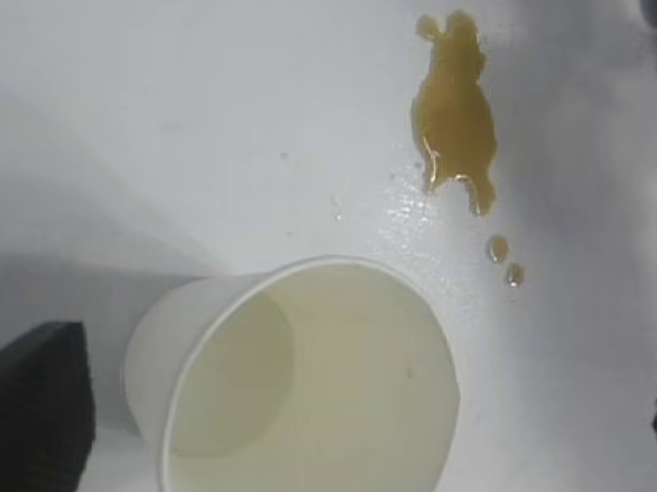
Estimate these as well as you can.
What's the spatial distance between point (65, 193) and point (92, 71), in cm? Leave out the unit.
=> 3.4
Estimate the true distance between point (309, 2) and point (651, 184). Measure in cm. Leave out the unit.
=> 16.4
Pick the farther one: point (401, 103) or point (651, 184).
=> point (651, 184)
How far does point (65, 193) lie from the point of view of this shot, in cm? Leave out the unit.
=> 22.0
